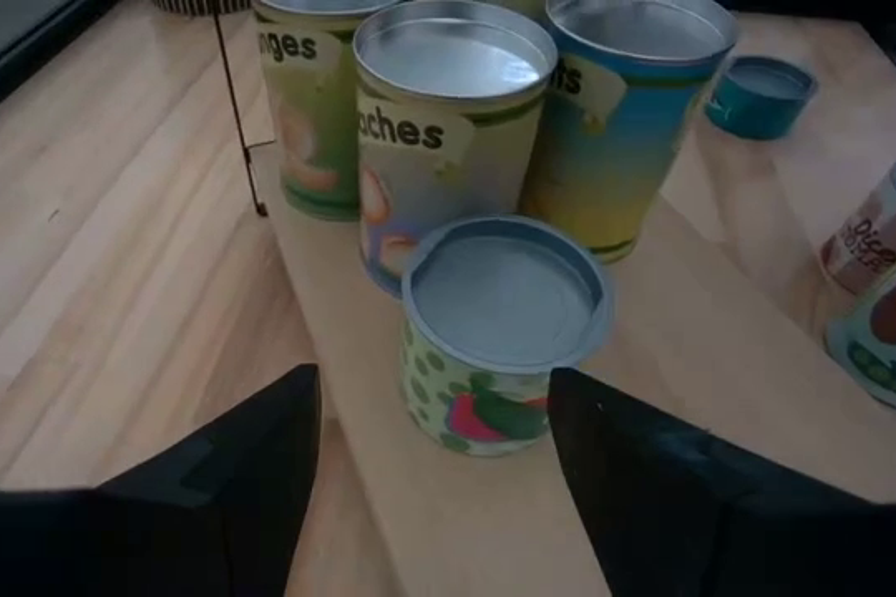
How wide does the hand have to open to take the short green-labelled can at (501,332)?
In reality, the short green-labelled can at (501,332) is 6 centimetres wide.
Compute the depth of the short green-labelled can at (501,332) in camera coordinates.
Relative to the camera, the short green-labelled can at (501,332) sits at a depth of 17 centimetres.
